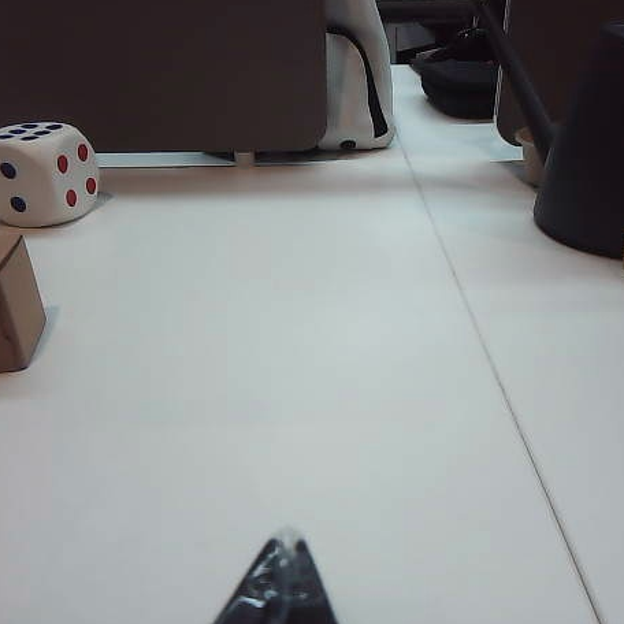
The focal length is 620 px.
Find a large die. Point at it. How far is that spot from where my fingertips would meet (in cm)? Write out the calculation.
Where the fingertips would meet: pixel (286, 541), depth ≈ 9.6 cm
Large die: pixel (36, 173), depth ≈ 56.4 cm
Forward = object depth - fingertip depth = 56.4 - 9.6 = 46.8 cm
Right of the fingertips ≈ -26.9 cm
Down from the fingertips ≈ -15.1 cm
Total distance = sqrt(forward^2 + right^2 + down^2) = sqrt(46.8^2 + (-26.9)^2 + (-15.1)^2) = 56.1 cm
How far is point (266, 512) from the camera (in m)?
0.292
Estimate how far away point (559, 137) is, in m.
0.554
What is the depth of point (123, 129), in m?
0.727
